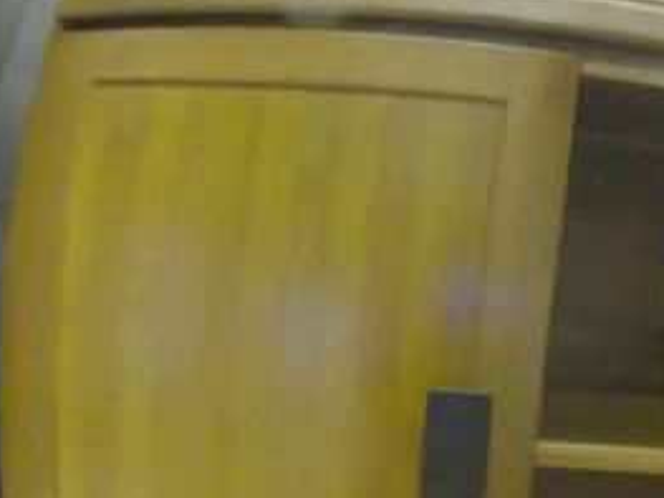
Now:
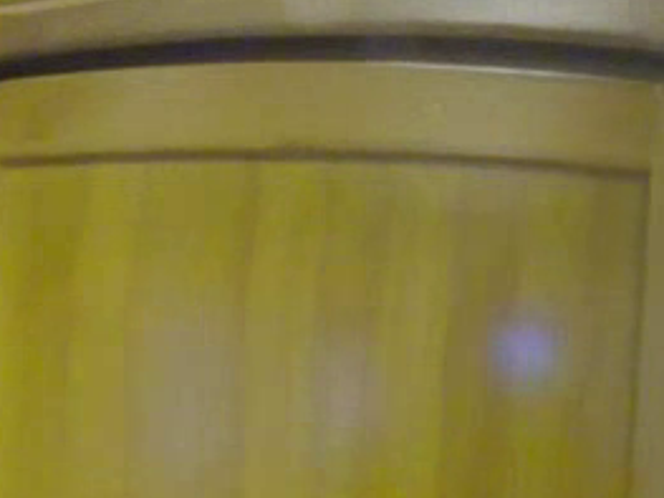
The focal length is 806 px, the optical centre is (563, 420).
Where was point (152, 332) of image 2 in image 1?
[190, 194]
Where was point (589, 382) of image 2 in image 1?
[457, 232]
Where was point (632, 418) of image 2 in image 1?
[483, 255]
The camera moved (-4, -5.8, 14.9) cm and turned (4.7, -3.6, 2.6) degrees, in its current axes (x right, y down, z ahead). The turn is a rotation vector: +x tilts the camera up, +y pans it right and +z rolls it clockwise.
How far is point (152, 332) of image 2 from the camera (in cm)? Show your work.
In image 1: (190, 194)
Lens distortion: too large to triangulate
Estimated depth ≈ 22.6 cm
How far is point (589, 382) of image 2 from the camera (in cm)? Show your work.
In image 1: (457, 232)
Lens distortion: too large to triangulate
Estimated depth ≈ 24.5 cm
